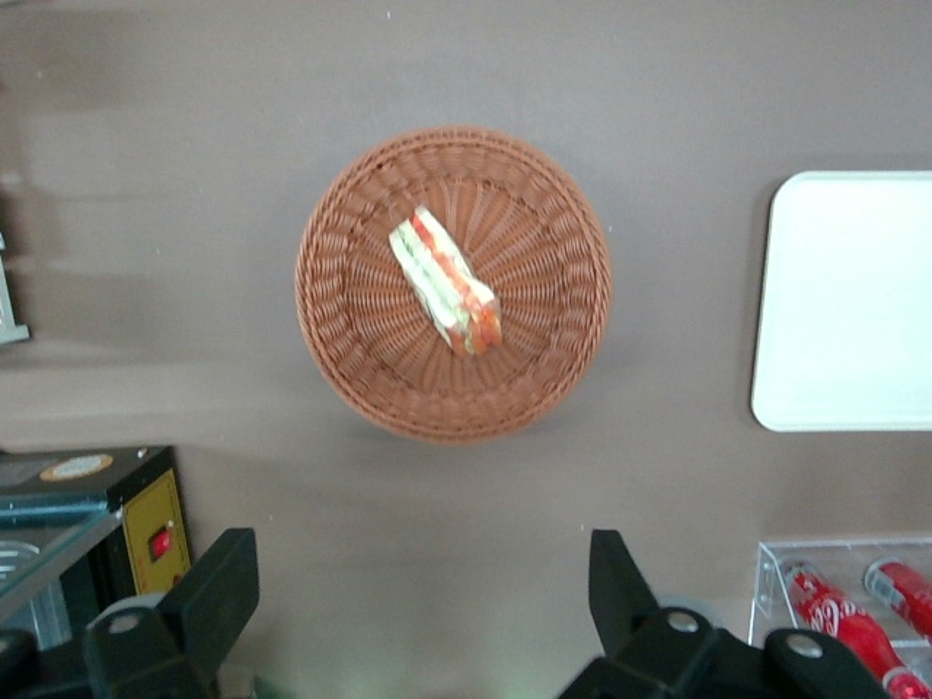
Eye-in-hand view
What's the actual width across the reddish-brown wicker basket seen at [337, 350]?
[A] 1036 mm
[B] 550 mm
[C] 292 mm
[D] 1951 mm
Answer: C
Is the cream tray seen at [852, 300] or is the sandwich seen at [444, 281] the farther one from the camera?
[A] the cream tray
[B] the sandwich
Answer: A
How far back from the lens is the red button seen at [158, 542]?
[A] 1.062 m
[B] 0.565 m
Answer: B
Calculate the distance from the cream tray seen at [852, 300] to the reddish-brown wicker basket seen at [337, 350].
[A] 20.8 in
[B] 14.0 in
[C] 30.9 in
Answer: A
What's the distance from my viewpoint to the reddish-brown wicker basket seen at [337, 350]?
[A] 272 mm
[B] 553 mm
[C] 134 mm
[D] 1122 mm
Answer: B
